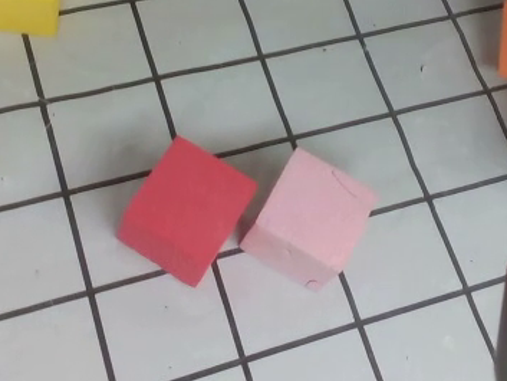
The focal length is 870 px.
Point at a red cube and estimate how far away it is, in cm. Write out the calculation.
Pixel: (191, 200)
Opposite edges: (153, 260), (220, 160)
Size in the image = sqrt((220 - 153)**2 + (260 - 160)**2) = 120 px
Real size ~ 4.6 cm
Depth = focal length * real size / size in the image = 870 * 4.6 / 120 = 33.3 cm
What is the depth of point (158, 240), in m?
0.309
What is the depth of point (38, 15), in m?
0.349
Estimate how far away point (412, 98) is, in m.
0.386
